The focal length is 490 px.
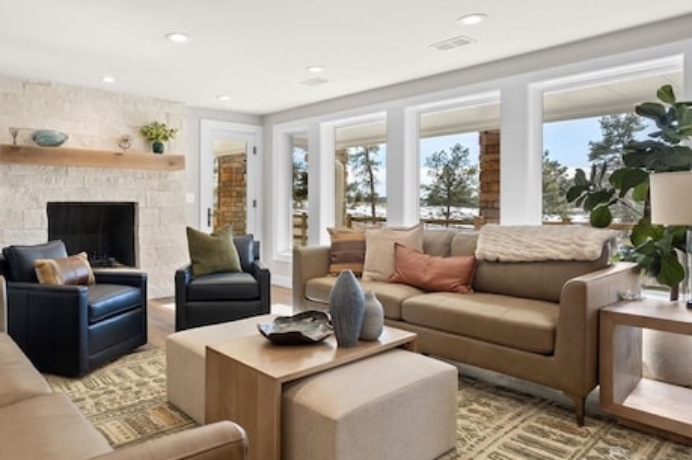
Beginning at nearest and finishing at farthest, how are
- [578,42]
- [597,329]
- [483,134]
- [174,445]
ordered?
[174,445]
[597,329]
[578,42]
[483,134]

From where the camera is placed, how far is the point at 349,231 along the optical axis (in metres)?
4.22

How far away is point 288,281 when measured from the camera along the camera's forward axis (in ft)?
20.4

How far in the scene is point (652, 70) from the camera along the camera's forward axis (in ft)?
11.8

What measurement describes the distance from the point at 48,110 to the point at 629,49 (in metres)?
4.91

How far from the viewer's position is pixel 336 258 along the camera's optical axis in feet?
13.4

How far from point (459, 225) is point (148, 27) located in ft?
10.5

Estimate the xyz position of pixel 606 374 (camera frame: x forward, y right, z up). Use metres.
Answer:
(2.58, 1.26, -0.70)

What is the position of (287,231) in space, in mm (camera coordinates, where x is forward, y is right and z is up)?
(6386, -796, -15)

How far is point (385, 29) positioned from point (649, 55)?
1772 millimetres

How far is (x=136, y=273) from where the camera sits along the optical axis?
136 inches

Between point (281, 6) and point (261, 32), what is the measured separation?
474mm

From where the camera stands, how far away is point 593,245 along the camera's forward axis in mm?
3105

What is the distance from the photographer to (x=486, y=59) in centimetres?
411

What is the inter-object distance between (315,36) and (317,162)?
2491mm

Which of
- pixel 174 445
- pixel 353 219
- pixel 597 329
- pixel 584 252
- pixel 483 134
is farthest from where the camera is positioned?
pixel 353 219

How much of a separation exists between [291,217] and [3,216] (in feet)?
10.8

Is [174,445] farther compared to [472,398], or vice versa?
[472,398]

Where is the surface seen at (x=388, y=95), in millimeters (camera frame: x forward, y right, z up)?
(4994, 414, 1379)

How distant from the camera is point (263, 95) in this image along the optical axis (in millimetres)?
5219

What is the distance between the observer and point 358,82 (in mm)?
4750

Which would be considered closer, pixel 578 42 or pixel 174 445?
pixel 174 445

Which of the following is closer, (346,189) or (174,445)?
(174,445)
